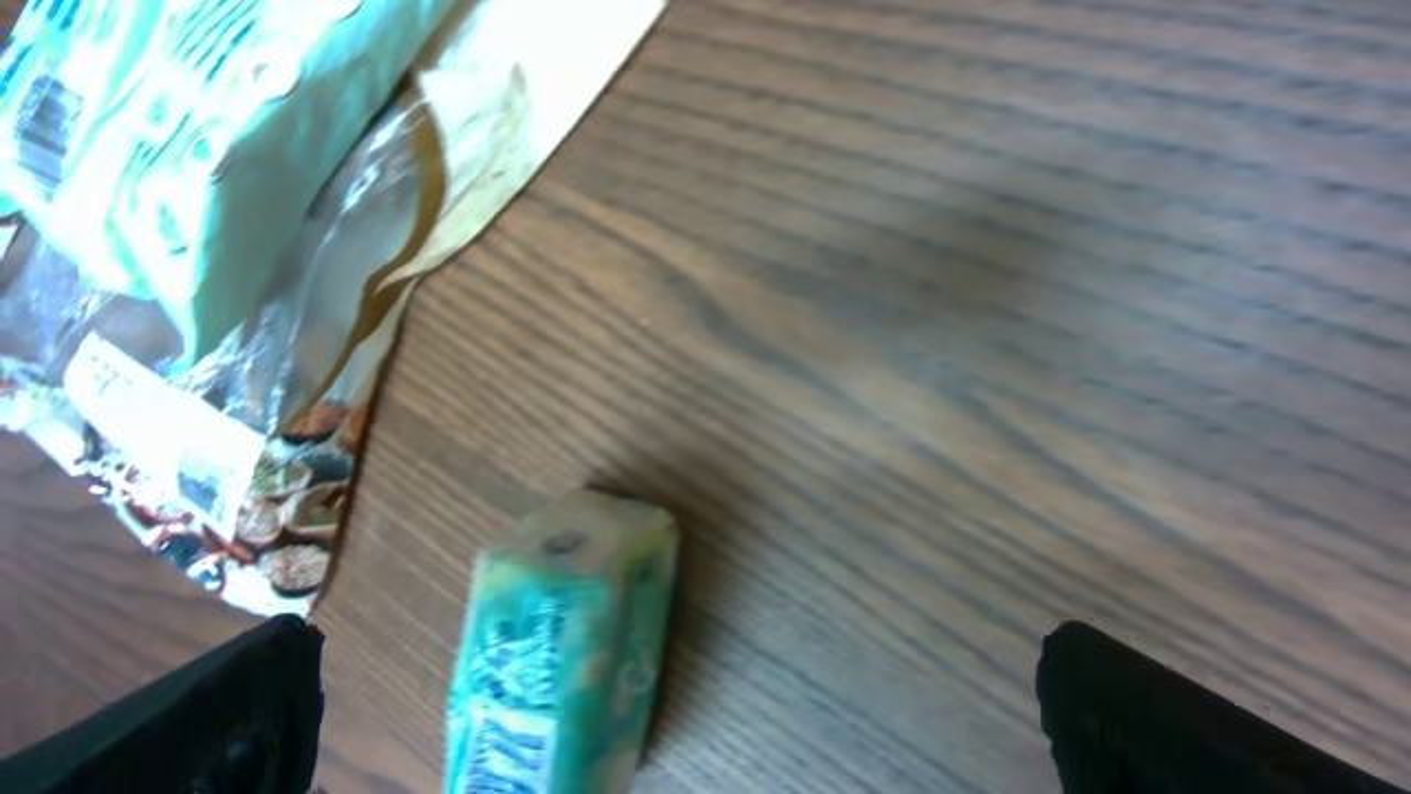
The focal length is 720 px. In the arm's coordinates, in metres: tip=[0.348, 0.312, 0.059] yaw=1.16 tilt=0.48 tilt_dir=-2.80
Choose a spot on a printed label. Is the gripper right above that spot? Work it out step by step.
Printed label: pixel (184, 442)
Spot straight below the gripper: (801, 530)
Offset right in the image ≈ -0.147 m
Offset up in the image ≈ 0.014 m
Image right, in the arm's axes = (cos(yaw), sin(yaw)) = (cos(1.16), sin(1.16)) = (0.399, 0.917)
Image up, in the arm's axes = (-sin(yaw), cos(yaw)) = (-0.917, 0.399)
Move = offset right * image right + offset up * image up = -0.147 * (0.399, 0.917) + 0.014 * (-0.917, 0.399) = (-0.071, -0.129) m
Goal = tip + move = (0.348, 0.312) + (-0.071, -0.129) = (0.277, 0.183) m
Length of the move = sqrt((-0.071)^2 + (-0.129)^2) = 0.147 m
Lined up (within 0.02 m)? 0.147 >= 0.02, so no
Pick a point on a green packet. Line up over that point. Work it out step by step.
Green packet: pixel (569, 594)
Spot straight below the gripper: (801, 530)
Offset right in the image ≈ -0.030 m
Offset up in the image ≈ -0.002 m
Image right, in the arm's axes = (cos(yaw), sin(yaw)) = (cos(1.16), sin(1.16)) = (0.399, 0.917)
Image up, in the arm's axes = (-sin(yaw), cos(yaw)) = (-0.917, 0.399)
Move = offset right * image right + offset up * image up = -0.030 * (0.399, 0.917) + (-0.002) * (-0.917, 0.399) = (-0.010, -0.028) m
Goal = tip + move = (0.348, 0.312) + (-0.010, -0.028) = (0.338, 0.284) m
Length of the move = sqrt((-0.010)^2 + (-0.028)^2) = 0.030 m
Lined up to begin with (within 0.02 m)? 0.030 >= 0.02, so no
